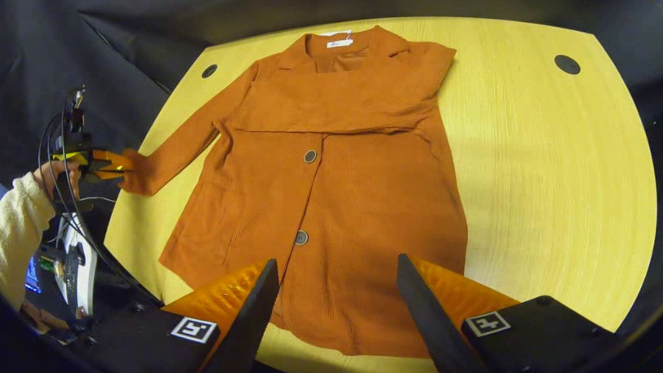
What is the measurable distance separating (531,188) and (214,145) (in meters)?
0.516

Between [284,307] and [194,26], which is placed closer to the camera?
[284,307]

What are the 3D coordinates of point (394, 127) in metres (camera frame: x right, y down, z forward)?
(0.085, -0.087, 0.334)

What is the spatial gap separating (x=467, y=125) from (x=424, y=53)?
0.167 metres

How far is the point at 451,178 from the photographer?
11.56 inches

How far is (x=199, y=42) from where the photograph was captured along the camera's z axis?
0.652m

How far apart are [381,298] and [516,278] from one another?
157mm

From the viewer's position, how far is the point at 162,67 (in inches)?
28.72

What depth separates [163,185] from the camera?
0.498m

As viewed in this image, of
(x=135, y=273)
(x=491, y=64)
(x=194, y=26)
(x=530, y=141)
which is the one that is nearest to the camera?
(x=530, y=141)

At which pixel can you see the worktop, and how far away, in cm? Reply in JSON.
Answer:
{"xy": [547, 177], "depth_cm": 25.0}

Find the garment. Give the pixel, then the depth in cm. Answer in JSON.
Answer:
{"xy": [335, 193], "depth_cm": 33.9}

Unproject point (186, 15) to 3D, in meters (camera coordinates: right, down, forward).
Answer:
(-0.400, -0.497, 0.478)

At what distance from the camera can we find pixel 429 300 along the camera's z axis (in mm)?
100

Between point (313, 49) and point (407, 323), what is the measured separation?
56.5cm

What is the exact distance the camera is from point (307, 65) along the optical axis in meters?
0.459

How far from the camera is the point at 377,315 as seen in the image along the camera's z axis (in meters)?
0.262

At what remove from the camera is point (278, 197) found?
0.363 m

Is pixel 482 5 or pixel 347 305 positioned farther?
pixel 482 5
